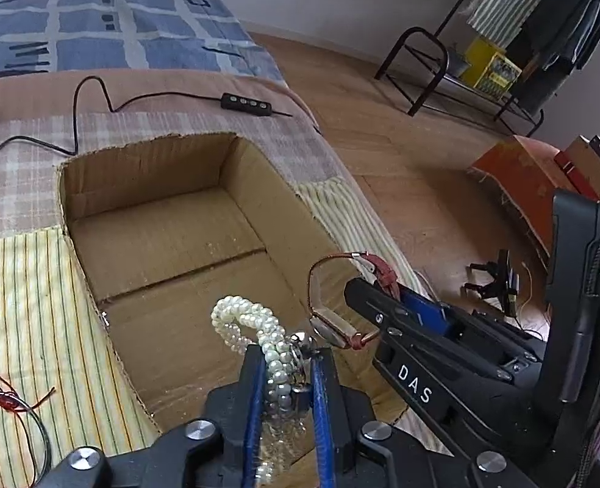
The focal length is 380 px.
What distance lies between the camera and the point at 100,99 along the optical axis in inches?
14.54

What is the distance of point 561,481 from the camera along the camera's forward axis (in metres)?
0.08

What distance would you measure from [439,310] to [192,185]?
23.6 cm

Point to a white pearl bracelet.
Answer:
[252,326]

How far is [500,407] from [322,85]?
59.98 inches

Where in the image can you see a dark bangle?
(2, 448)

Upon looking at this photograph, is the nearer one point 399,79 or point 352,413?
point 352,413

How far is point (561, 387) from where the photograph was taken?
0.09 metres

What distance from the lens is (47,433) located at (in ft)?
0.56

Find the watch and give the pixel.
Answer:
(338,299)

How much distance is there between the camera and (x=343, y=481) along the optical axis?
0.06m

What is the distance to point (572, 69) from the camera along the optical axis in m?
1.59

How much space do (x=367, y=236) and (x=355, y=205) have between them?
1.61 inches

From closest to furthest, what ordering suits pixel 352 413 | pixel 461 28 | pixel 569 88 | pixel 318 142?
pixel 352 413 < pixel 318 142 < pixel 461 28 < pixel 569 88

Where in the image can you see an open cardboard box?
[164, 219]

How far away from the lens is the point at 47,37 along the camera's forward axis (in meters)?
0.44

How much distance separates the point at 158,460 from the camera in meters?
0.06

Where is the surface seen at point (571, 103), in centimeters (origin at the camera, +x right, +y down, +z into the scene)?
(211.9, -111.9, 221.4)

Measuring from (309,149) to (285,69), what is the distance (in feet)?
3.69

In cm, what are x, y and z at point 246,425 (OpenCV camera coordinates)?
(-1.2, 3.9, 7.5)

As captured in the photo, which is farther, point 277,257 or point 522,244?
point 522,244
